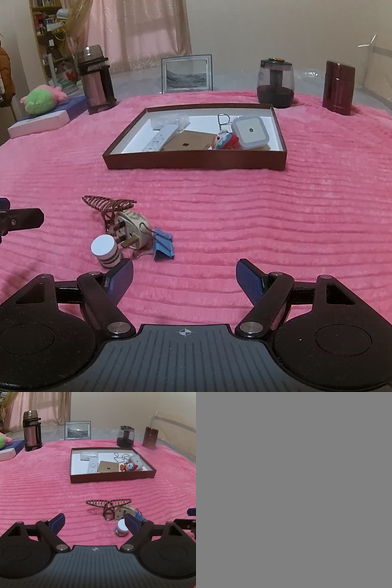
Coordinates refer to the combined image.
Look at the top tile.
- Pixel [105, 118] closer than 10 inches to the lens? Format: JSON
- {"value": false}
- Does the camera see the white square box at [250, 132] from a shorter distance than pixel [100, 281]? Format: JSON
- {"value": false}
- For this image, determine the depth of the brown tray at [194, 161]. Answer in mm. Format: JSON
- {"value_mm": 385}
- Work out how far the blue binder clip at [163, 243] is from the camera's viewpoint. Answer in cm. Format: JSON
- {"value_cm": 25.9}
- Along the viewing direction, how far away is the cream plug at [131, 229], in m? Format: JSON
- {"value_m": 0.265}
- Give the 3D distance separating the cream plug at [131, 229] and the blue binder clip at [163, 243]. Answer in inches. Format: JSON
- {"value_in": 1.7}
